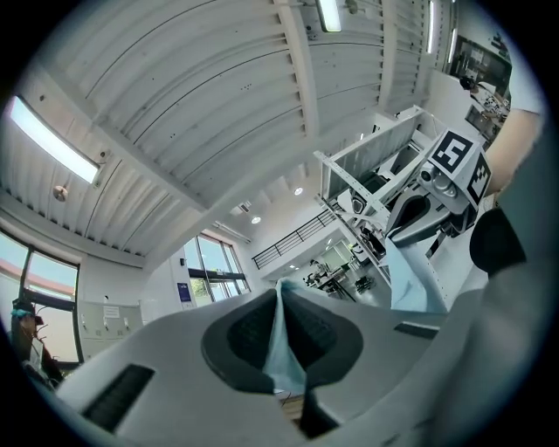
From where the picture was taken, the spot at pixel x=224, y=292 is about 4.101 m away.
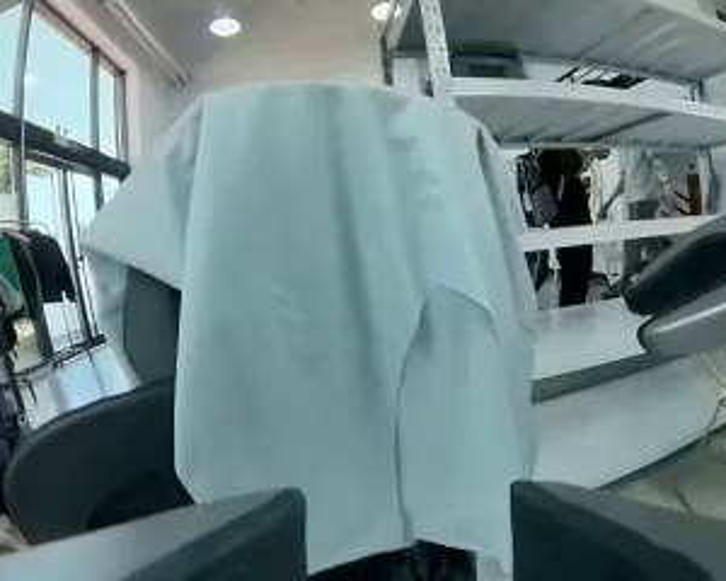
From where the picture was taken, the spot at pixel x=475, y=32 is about 1.241 m away.
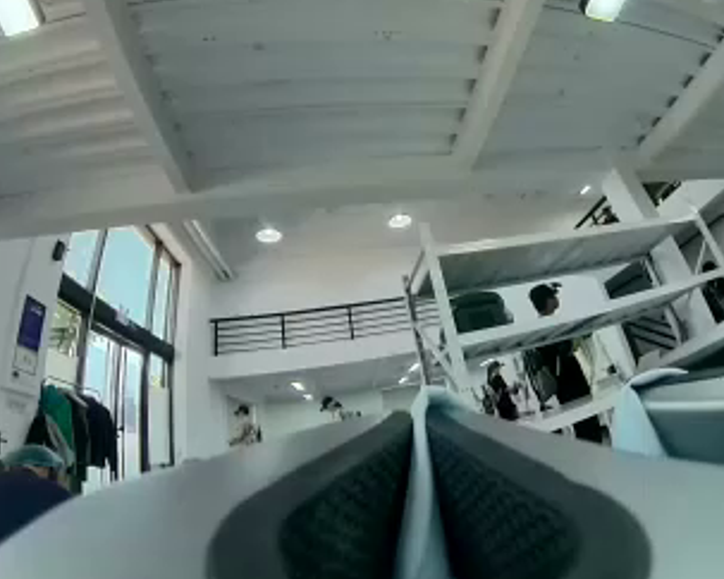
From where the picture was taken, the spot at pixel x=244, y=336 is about 7.600 m away.
